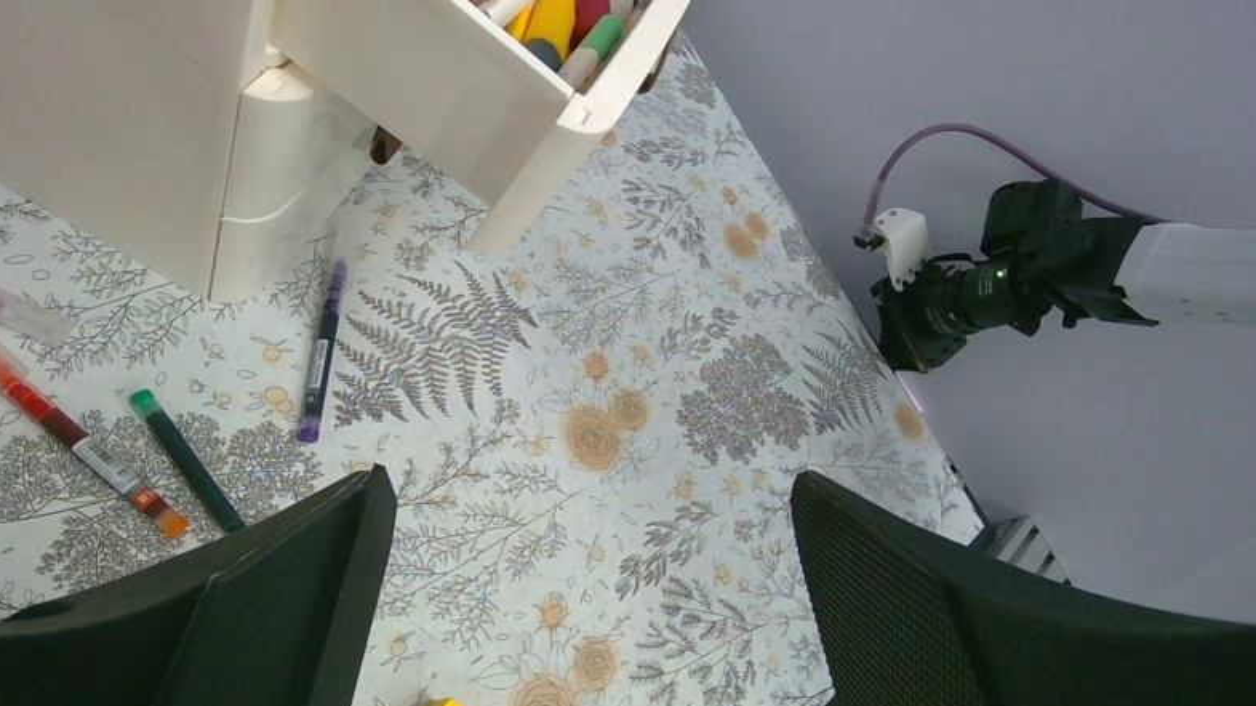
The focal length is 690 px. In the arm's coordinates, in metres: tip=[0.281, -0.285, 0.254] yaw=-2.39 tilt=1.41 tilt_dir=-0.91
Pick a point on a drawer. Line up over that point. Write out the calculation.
Drawer: at (418, 60)
Where the gripper would land: (333, 642)
Error right in the picture ≈ -0.046 m (measured parallel to the ground, though from here the point appears right of the landing spot)
Error up in the picture ≈ 0.157 m
Picture right, in the arm's axes = (cos(yaw), sin(yaw)) = (cos(-2.39), sin(-2.39)) = (-0.731, -0.683)
Picture up, in the arm's axes = (-sin(yaw), cos(yaw)) = (0.683, -0.731)
Move = error right × picture right + error up × picture up = -0.046 × (-0.731, -0.683) + 0.157 × (0.683, -0.731) = (0.141, -0.083) m
Target = tip + move = (0.281, -0.285) + (0.141, -0.083) = (0.422, -0.368) m
Length of the move = √(0.141² + (-0.083)²) = 0.164 m
Lined up already (within 0.02 m)? 0.164 ≥ 0.02, so no
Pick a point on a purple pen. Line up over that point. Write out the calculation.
Purple pen: at (319, 367)
Where the gripper would land: (333, 642)
Error right in the picture ≈ -0.036 m
Error up in the picture ≈ 0.137 m
Picture right, in the arm's axes = (cos(yaw), sin(yaw)) = (cos(-2.39), sin(-2.39)) = (-0.731, -0.683)
Picture up, in the arm's axes = (-sin(yaw), cos(yaw)) = (0.683, -0.731)
Move = error right × picture right + error up × picture up = -0.036 × (-0.731, -0.683) + 0.137 × (0.683, -0.731) = (0.120, -0.076) m
Target = tip + move = (0.281, -0.285) + (0.120, -0.076) = (0.401, -0.361) m
Length of the move = √(0.120² + (-0.076)²) = 0.142 m
Lined up already (within 0.02 m)? 0.142 ≥ 0.02, so no
